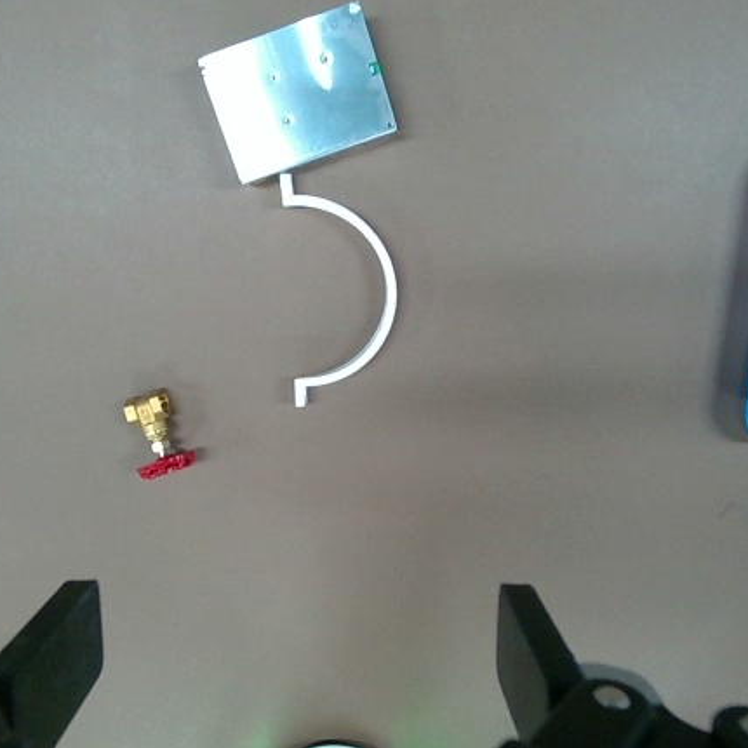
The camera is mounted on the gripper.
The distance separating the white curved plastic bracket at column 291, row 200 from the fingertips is 43.3 centimetres.
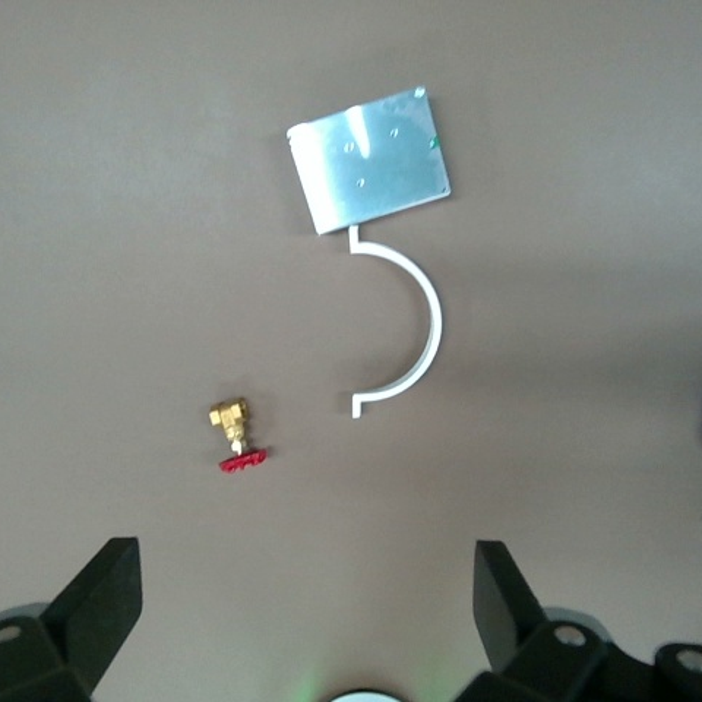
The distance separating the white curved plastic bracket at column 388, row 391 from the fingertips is 43.2 centimetres.
